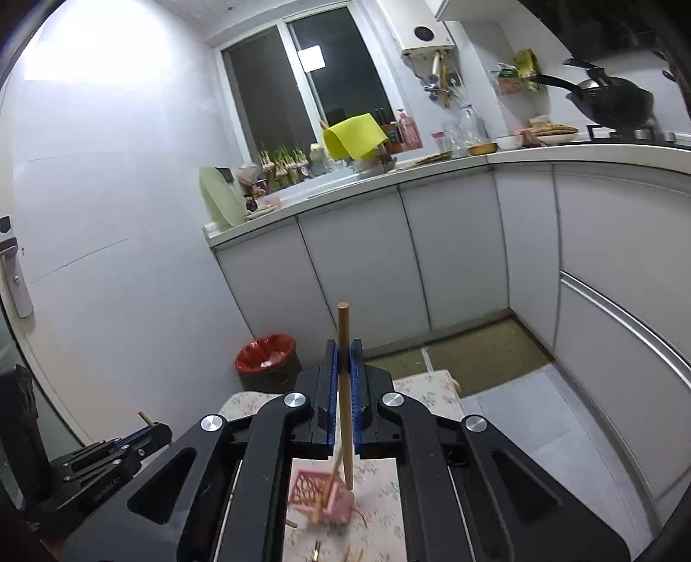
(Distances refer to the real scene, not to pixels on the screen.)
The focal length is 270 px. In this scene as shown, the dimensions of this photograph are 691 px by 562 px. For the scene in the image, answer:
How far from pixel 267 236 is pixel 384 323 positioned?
598mm

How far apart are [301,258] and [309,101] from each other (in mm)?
1081

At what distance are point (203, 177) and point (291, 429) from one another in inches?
48.58

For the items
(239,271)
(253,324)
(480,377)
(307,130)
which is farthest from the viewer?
(307,130)

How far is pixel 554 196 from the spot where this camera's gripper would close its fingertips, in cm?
76.0

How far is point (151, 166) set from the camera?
698 millimetres

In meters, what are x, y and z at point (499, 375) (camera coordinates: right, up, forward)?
(0.577, -0.350, 0.842)

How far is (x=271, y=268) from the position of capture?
1050 millimetres

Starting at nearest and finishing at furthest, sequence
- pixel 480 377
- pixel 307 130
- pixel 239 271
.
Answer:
1. pixel 480 377
2. pixel 239 271
3. pixel 307 130

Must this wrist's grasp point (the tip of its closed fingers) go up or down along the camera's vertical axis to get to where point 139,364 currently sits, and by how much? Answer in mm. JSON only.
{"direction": "down", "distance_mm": 178}

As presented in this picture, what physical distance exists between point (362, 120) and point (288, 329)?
3.392ft

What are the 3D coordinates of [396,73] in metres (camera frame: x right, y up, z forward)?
(0.291, 1.218, 1.177)

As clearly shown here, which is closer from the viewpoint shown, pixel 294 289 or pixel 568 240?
pixel 568 240

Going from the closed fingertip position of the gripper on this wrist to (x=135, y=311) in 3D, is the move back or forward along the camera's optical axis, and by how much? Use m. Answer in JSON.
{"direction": "forward", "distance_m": 0.433}

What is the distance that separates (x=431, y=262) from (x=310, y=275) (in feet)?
1.576

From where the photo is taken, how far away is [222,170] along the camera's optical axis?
1188 mm

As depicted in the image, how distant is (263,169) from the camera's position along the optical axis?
1.438 m

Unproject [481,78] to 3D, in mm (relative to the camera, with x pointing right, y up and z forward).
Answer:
(697, 1053, 938)

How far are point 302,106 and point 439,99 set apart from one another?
32.68 inches

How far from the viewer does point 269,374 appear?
88.3 cm

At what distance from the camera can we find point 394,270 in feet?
3.376

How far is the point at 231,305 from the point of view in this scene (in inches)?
42.30

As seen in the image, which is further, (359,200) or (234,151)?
(234,151)

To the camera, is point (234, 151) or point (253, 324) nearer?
point (253, 324)

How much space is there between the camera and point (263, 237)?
3.293 feet

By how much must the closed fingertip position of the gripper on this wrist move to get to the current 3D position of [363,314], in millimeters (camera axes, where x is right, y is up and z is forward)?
(70, -96, 976)

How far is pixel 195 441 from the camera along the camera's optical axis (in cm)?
5.2
